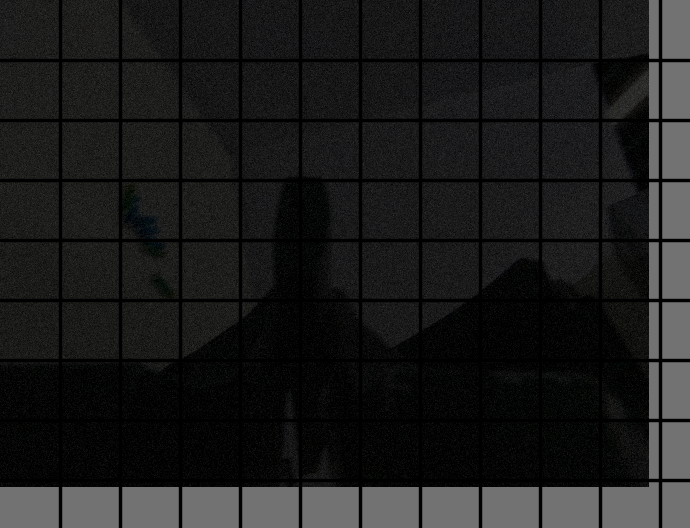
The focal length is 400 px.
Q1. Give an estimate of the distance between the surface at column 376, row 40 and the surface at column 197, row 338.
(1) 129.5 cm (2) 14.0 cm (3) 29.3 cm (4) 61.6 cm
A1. 4

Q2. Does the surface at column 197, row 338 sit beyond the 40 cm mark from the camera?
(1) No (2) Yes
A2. 2

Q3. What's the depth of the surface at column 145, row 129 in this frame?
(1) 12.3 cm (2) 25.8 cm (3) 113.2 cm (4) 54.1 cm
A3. 4

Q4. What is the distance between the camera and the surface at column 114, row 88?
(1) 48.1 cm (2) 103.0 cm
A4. 1

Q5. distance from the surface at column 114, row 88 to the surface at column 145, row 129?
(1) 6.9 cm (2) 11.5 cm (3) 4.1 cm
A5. 1

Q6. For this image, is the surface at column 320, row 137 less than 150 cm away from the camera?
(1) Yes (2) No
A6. 1

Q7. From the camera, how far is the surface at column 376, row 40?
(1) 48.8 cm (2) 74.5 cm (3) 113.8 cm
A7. 2

